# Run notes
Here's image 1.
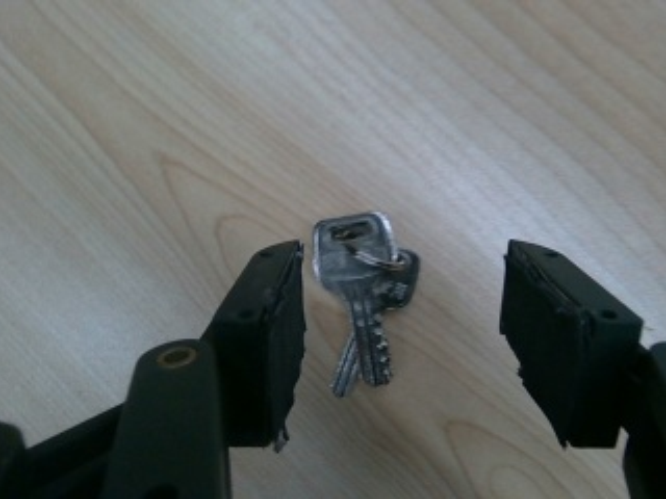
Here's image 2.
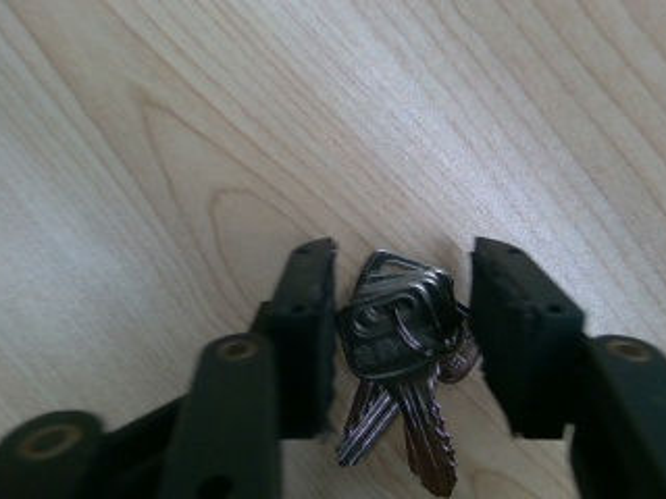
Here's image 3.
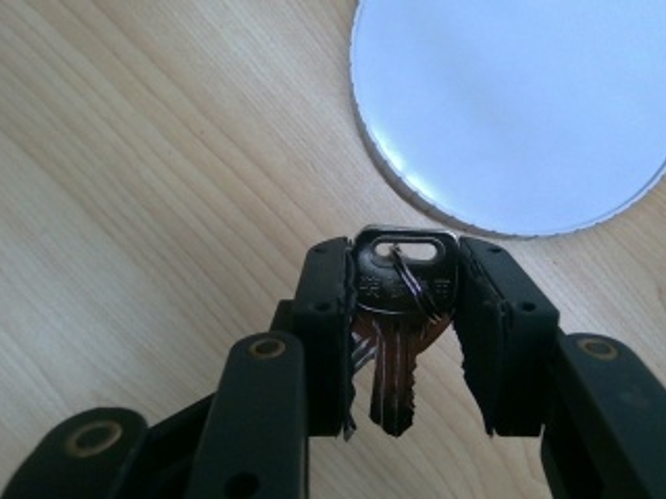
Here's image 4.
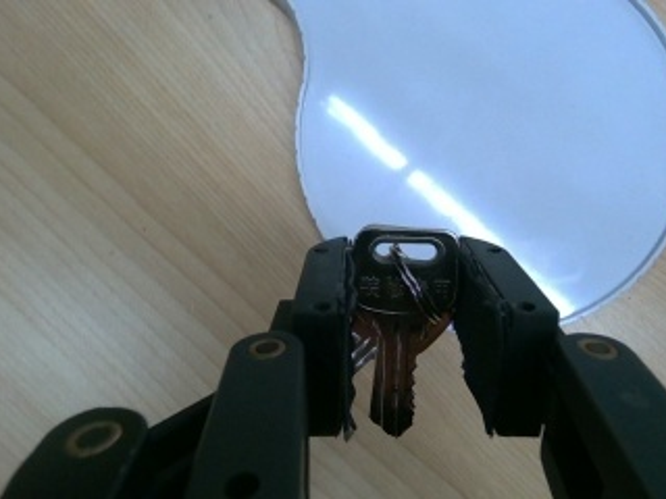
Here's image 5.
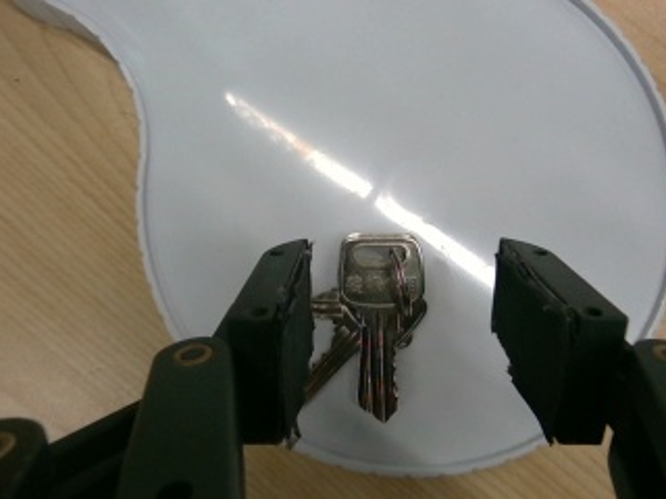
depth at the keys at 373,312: 5.2 inches
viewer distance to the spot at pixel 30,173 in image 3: 9.1 inches
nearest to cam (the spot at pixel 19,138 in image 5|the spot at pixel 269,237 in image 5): the spot at pixel 269,237 in image 5
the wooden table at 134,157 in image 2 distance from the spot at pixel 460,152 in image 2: 3.2 inches
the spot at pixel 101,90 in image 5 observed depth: 6.2 inches
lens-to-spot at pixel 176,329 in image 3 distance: 8.7 inches
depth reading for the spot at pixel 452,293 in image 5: 5.3 inches
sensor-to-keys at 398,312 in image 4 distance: 3.7 inches
